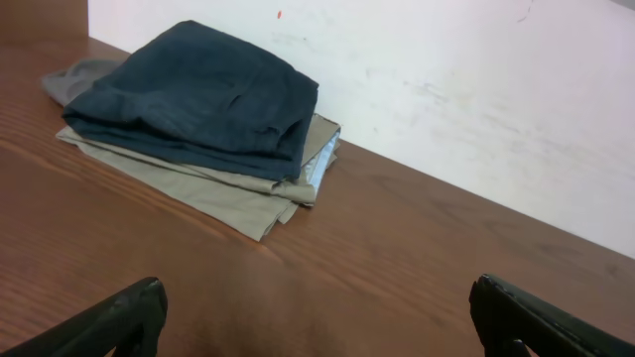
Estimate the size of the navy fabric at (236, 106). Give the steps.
Real span ≈ 24.9 cm
Edges: (113, 72), (307, 126)
Span in the image = √((307 - 113)² + (126 - 72)²) = 201 px
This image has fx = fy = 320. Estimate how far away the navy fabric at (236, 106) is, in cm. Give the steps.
Distance = focal length × real span / span in the image = 320 × 24.9 / 201 = 39.6 cm
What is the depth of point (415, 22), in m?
0.500
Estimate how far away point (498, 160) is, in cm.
57.8
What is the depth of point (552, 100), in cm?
51.6
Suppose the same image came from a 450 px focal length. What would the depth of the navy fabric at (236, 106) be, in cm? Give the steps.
Distance = focal length × real span / span in the image = 450 × 24.9 / 201 = 55.7 cm
